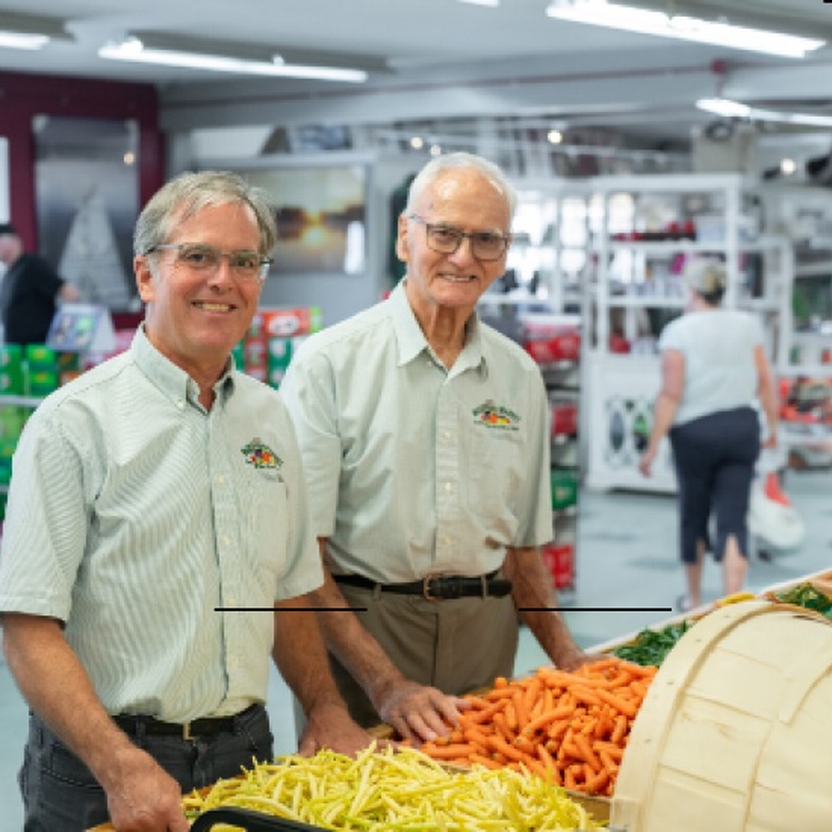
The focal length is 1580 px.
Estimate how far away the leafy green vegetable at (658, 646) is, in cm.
376.6
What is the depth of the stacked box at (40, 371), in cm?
952.3
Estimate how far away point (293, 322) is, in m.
9.000
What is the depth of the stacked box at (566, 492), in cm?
841.4
